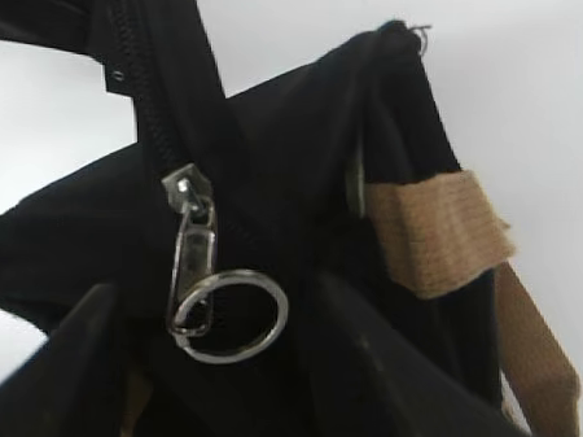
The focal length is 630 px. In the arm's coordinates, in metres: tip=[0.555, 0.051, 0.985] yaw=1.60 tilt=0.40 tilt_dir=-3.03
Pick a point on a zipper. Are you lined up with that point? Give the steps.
Zipper: pixel (200, 271)
Spot straight below the gripper: (224, 310)
Offset right in the picture ≈ -0.006 m
Offset up in the picture ≈ 0.010 m
Picture right, in the arm's axes = (cos(yaw), sin(yaw)) = (cos(1.60), sin(1.60)) = (-0.029, 1.000)
Picture up, in the arm's axes = (-sin(yaw), cos(yaw)) = (-1.000, -0.029)
Move = offset right × picture right + offset up × picture up = -0.006 × (-0.029, 1.000) + 0.010 × (-1.000, -0.029) = (-0.010, -0.006) m
Goal = tip + move = (0.555, 0.051) + (-0.010, -0.006) = (0.545, 0.045) m
Distance to move = √((-0.010)² + (-0.006)²) = 0.012 m
Lined up (within 0.02 m)? 0.012 < 0.02, so yes
